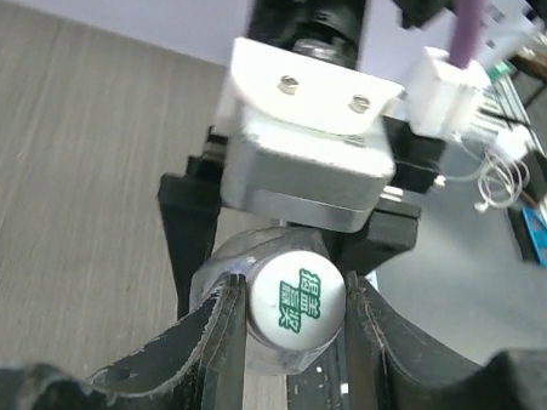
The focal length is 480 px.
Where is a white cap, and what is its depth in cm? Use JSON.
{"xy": [297, 288], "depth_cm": 13.5}
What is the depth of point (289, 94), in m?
0.119
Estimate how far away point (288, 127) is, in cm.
11.7
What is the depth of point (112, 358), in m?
0.424
